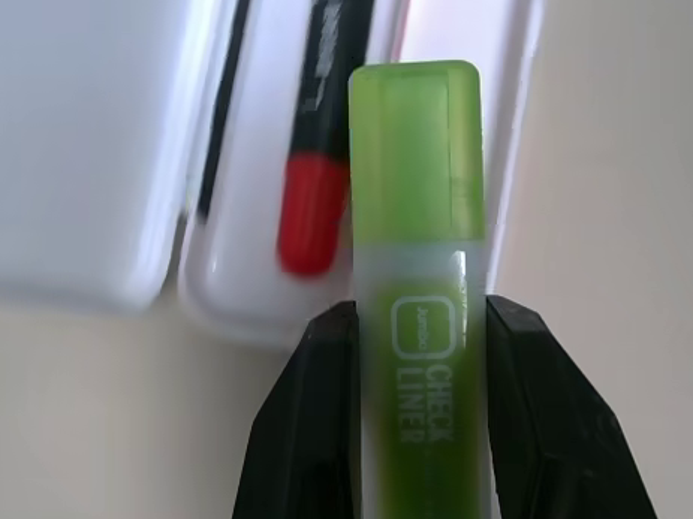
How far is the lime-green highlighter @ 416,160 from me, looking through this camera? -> Roughly 108 millimetres
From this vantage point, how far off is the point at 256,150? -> Roughly 178 millimetres
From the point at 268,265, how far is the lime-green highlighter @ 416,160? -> Roughly 75 millimetres
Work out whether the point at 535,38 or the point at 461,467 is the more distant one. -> The point at 535,38
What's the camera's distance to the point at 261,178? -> Roughly 177 millimetres
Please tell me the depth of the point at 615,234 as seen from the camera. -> Roughly 170 millimetres
